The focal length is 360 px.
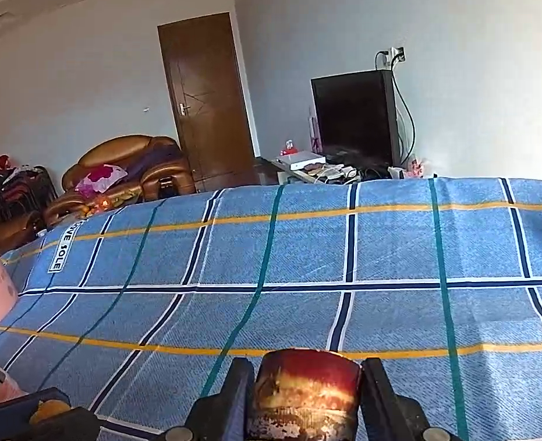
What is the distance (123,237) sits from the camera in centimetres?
40.6

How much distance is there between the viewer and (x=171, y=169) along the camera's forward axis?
10.721ft

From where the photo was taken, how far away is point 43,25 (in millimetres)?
3203

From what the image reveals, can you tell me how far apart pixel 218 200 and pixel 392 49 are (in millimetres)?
1468

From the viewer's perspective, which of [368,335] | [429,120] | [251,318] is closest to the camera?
[368,335]

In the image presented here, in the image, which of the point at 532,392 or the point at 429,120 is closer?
the point at 532,392

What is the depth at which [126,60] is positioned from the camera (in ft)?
12.130

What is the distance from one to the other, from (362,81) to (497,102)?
25.77 inches

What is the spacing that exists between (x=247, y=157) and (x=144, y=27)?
2168 mm

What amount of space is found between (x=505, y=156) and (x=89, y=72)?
417.9 centimetres

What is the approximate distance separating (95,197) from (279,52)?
2.115 metres

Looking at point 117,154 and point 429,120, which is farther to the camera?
point 117,154

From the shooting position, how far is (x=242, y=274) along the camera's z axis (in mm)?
321

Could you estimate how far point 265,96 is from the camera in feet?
12.076

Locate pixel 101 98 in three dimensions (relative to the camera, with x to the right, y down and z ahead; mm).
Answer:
(-1994, -1482, 3707)

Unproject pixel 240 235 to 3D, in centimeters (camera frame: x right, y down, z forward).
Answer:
(-3.0, 1.5, 35.1)

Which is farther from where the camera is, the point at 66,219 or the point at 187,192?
the point at 187,192

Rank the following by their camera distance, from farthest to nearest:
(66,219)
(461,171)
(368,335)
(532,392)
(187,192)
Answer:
(187,192) > (66,219) > (461,171) > (368,335) > (532,392)

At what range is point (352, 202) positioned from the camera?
0.331m

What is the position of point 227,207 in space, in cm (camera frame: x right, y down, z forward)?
(-4.6, -1.4, 37.8)

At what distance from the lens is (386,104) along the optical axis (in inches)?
54.92

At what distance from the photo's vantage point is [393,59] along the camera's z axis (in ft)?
4.798

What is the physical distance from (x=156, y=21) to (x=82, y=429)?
14.947 ft
